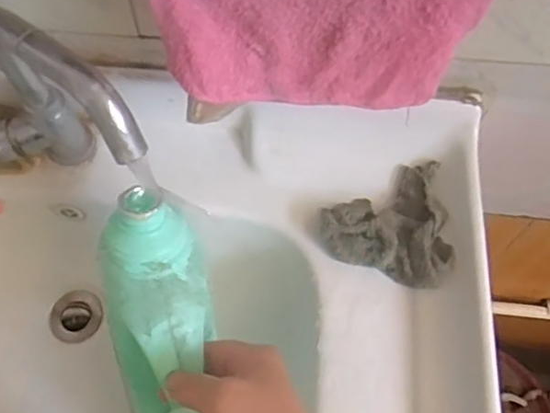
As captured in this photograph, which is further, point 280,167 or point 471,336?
point 280,167

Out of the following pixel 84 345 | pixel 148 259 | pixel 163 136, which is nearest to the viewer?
pixel 148 259

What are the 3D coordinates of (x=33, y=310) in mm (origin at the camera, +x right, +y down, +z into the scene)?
(-273, 118, 645)

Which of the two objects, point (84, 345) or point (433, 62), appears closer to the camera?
point (433, 62)

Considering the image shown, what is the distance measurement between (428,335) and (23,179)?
17.51 inches

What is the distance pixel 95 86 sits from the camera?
34.2 centimetres

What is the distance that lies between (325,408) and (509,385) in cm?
90.3

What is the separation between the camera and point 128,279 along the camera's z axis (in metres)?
0.390

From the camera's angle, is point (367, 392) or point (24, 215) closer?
point (367, 392)

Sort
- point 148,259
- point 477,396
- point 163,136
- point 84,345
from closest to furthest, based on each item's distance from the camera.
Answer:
point 148,259 < point 477,396 < point 163,136 < point 84,345

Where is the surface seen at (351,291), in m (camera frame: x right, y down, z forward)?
(0.068, 0.076, 0.539)

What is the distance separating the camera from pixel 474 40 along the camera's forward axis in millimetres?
504

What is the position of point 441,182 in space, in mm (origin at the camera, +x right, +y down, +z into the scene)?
(155, -23, 562)

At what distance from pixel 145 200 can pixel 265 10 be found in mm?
150

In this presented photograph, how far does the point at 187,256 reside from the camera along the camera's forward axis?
0.405m

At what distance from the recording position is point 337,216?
55.1cm

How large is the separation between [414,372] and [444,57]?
0.260 meters

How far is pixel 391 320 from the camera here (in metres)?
0.529

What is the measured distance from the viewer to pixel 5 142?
54.2 centimetres

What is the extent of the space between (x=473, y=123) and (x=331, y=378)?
266 mm

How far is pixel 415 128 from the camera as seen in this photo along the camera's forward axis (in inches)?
22.69

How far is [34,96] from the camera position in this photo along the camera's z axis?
19.63 inches

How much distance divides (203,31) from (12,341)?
439 millimetres
